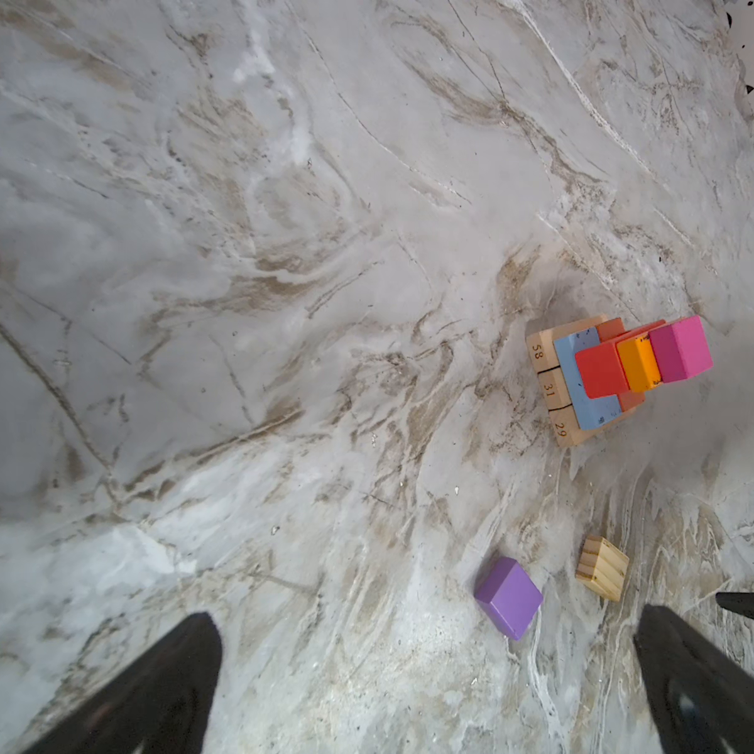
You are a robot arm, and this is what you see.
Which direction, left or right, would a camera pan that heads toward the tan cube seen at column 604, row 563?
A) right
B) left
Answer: A
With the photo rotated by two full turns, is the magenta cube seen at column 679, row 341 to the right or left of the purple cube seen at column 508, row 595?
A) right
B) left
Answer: A
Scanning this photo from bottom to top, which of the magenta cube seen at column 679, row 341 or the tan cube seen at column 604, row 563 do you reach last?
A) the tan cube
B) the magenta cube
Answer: B
